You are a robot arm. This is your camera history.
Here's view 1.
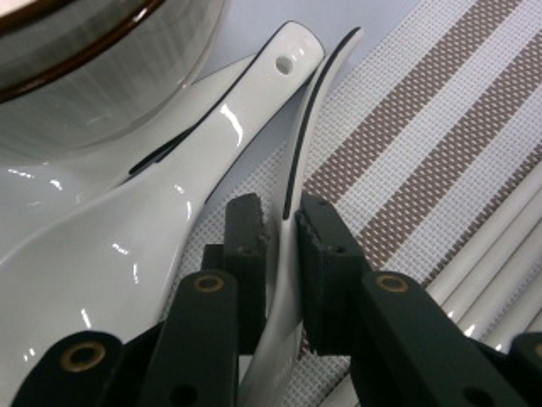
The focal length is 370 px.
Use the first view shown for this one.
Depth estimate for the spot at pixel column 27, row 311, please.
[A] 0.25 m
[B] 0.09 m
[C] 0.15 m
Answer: B
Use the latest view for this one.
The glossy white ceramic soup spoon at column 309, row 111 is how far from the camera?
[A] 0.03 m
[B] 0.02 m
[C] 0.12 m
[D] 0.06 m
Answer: C
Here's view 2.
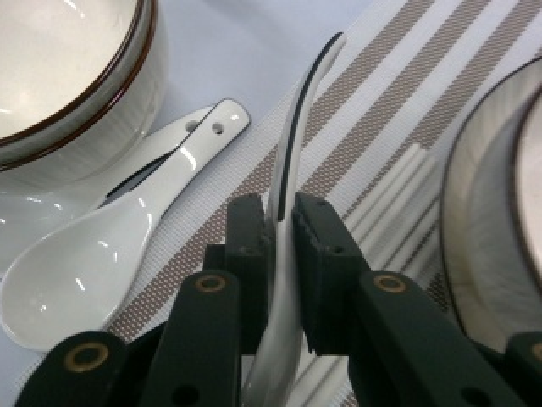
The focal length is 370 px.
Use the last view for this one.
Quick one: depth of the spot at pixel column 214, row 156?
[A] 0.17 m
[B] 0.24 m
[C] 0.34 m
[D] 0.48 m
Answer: A
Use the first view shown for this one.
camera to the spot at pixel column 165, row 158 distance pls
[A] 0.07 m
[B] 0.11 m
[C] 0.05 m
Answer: B
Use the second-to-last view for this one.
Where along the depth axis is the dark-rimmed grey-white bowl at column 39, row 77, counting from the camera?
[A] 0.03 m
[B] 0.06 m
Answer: B
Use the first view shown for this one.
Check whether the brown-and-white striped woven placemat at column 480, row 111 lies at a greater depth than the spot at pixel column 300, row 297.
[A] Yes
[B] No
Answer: A
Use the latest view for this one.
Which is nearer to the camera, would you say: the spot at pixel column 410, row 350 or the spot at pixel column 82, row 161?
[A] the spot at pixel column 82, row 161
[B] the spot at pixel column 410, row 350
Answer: B
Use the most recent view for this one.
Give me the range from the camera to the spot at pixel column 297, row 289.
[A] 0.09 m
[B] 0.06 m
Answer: A
